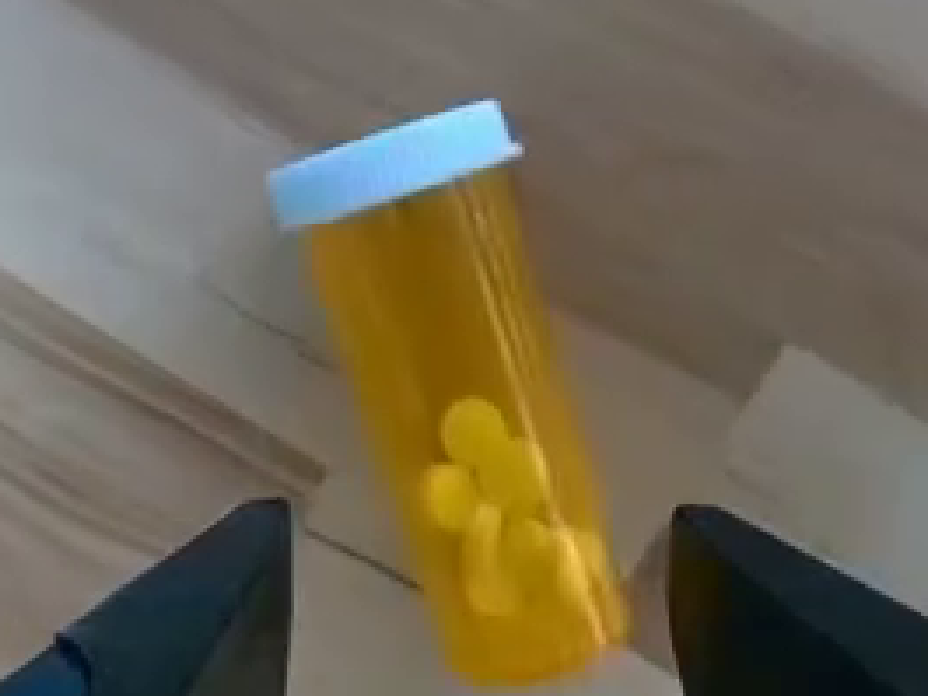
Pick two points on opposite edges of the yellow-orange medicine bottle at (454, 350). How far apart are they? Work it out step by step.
Real size ≈ 6.3 cm
Endpoints: (383, 136), (562, 673)
Size in pixels = √((562 − 383)² + (673 − 136)²) = 566 px
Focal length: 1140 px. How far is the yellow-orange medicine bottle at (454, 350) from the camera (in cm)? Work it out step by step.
Depth = focal length × real size / size in pixels = 1140 × 6.3 / 566 = 12.7 cm
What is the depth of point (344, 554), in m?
0.15
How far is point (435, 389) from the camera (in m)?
0.12
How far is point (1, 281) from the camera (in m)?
0.14
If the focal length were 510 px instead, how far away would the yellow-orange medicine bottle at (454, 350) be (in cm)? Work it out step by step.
Depth = focal length × real size / size in pixels = 510 × 6.3 / 566 = 5.7 cm
